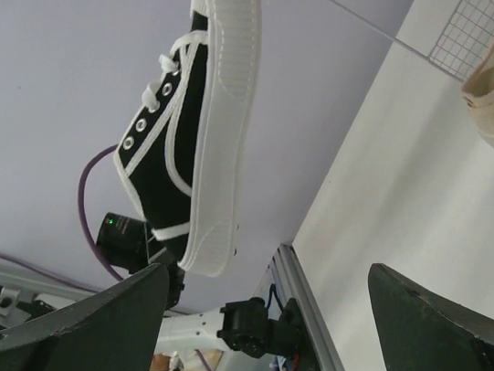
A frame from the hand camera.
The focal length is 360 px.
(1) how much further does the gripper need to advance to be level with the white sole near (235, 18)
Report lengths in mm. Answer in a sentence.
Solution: The forward distance from the fingertips along the gripper's pointing direction to the white sole near (235, 18) is 150 mm.
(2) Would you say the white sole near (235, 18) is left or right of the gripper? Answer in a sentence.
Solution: With the gripper as reference, the white sole near (235, 18) sits to the left.
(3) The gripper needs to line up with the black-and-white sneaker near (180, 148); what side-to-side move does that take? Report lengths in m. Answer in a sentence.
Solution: To line the gripper up with the black-and-white sneaker near (180, 148), it needs to move 0.06 m to the left.
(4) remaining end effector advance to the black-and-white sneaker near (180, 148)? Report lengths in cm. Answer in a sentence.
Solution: Measured along the approach axis, the fingertips are short of the black-and-white sneaker near (180, 148) by 12 cm.
